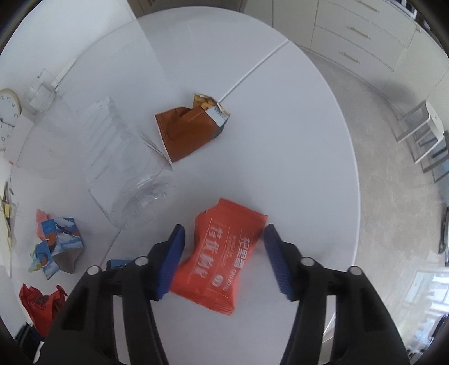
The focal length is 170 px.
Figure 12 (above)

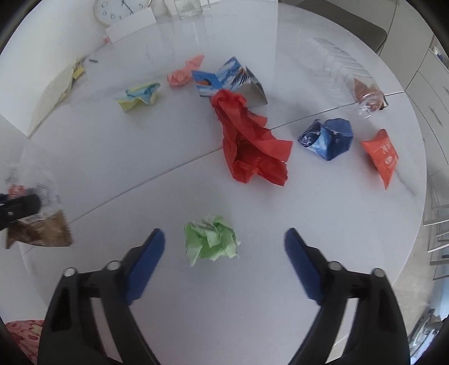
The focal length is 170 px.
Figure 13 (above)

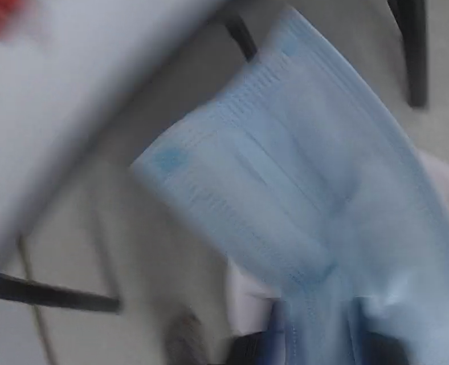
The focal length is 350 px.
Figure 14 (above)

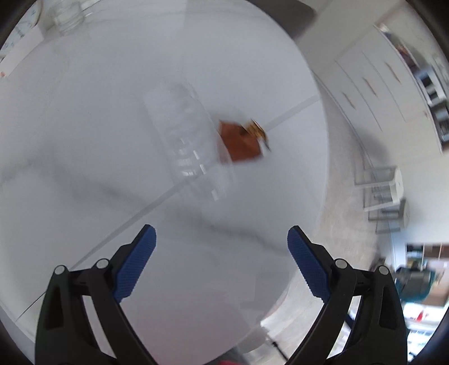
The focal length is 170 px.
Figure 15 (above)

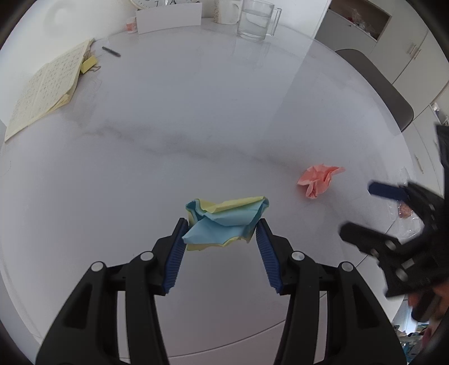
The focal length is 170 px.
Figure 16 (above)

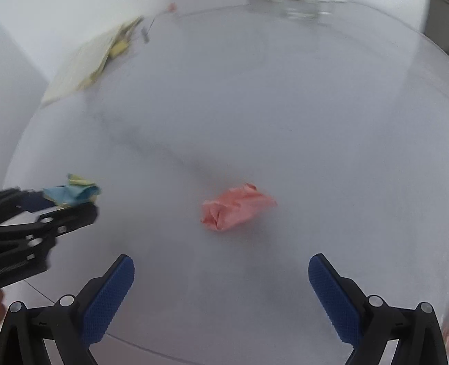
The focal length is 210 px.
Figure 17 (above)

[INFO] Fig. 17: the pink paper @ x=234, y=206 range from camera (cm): 16.1
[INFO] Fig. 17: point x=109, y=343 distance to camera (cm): 14.0
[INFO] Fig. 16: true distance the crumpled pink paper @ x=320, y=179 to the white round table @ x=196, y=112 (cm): 18.0
